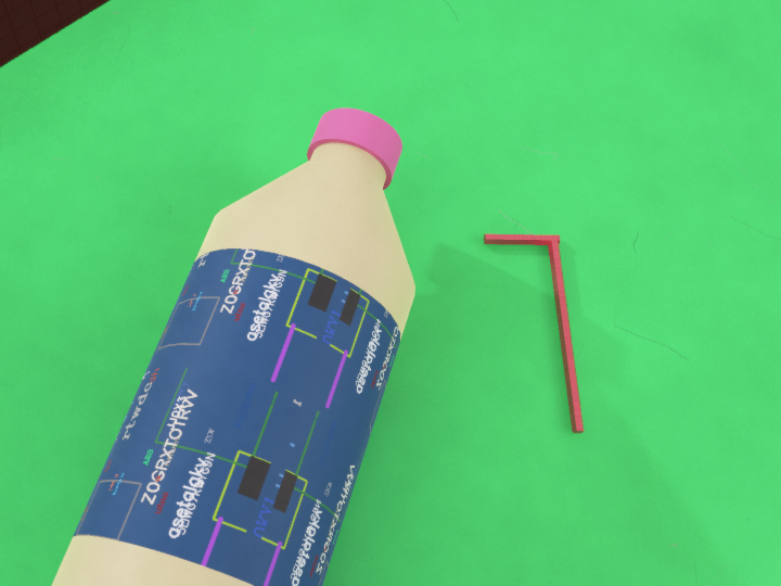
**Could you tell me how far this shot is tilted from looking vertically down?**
26 degrees

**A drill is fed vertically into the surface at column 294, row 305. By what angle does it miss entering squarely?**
4 degrees

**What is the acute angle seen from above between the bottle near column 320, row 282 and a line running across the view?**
73 degrees

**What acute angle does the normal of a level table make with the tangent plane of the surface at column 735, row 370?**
90 degrees

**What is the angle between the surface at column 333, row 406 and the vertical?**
48 degrees

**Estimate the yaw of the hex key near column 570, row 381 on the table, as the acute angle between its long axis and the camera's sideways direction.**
87 degrees

